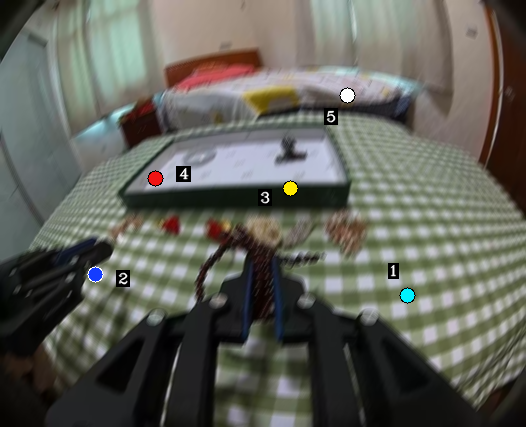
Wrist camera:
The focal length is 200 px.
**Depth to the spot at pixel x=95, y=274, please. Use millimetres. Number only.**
186

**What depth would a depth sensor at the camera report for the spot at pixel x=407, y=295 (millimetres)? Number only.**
130

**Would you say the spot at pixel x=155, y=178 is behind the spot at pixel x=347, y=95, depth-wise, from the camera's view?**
No.

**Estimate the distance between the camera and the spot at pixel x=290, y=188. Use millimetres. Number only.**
213

